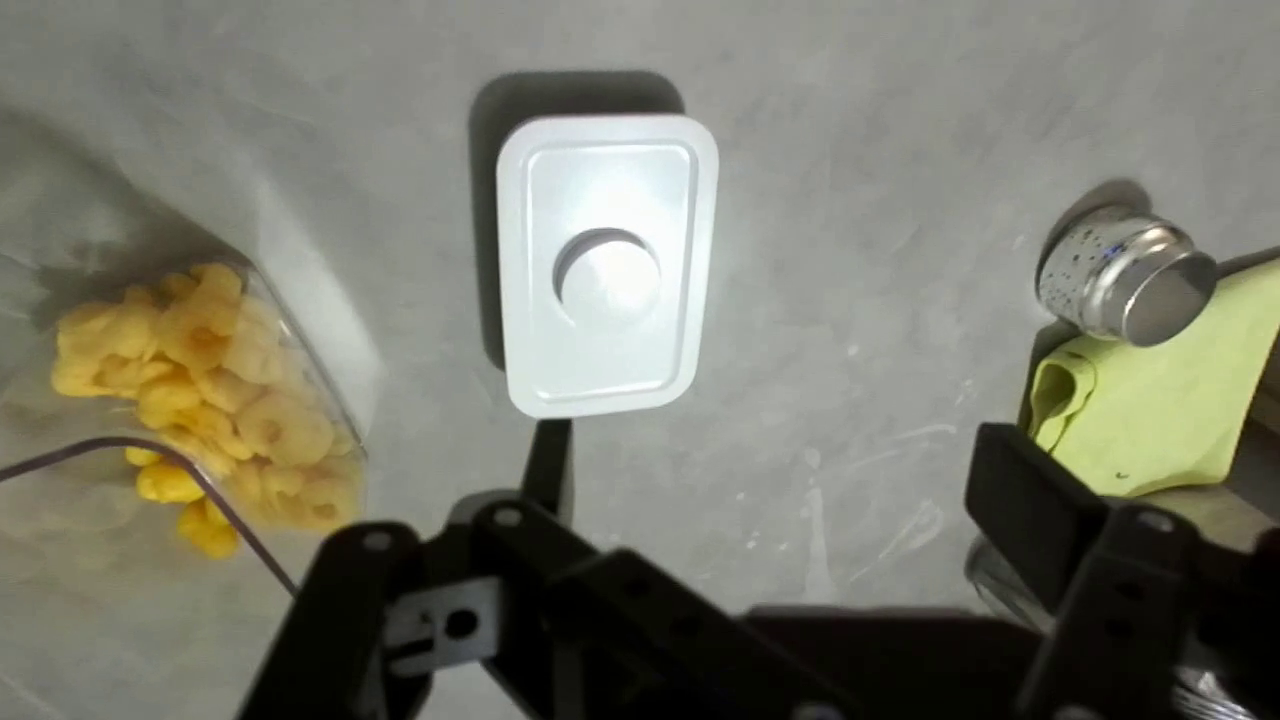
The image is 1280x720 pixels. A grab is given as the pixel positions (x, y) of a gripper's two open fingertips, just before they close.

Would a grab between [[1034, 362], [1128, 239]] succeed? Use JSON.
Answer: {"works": false, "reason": "finger_hits_object"}

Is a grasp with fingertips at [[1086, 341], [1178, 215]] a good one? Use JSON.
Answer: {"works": true}

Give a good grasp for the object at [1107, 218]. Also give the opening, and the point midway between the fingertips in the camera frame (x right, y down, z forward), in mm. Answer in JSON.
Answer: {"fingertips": [[1076, 338], [1176, 214]], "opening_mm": 90, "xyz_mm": [300, -53, 457]}

